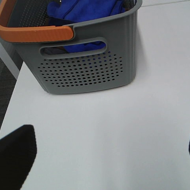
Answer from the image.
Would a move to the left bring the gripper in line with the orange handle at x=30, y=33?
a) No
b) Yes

b

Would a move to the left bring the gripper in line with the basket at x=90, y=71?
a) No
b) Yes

b

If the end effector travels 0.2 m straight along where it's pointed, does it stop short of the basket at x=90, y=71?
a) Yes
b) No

a

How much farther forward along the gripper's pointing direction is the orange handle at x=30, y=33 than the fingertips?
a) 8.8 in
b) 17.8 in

a

